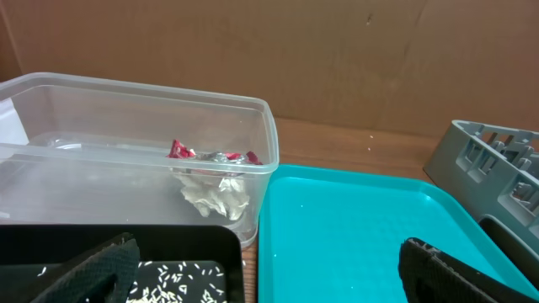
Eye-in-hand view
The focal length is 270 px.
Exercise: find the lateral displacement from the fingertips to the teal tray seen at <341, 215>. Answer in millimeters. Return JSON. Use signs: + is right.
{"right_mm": 96}
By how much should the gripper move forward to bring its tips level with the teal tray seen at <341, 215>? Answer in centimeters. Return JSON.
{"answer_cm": 22.2}
